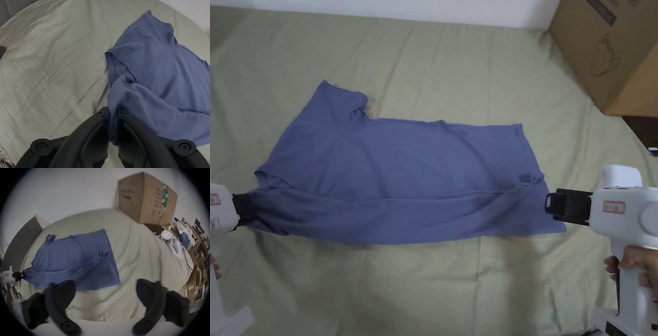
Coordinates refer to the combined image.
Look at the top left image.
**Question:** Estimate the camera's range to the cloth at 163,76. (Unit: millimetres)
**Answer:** around 218 mm

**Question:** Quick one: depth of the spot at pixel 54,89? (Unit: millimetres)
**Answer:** around 179 mm

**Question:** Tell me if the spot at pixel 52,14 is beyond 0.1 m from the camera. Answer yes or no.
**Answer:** yes

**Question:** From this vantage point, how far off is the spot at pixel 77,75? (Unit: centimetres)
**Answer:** around 19.7 cm

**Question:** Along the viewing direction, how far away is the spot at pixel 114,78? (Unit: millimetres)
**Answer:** around 202 mm

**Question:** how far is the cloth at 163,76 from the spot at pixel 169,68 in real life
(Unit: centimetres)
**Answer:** around 4.2 cm

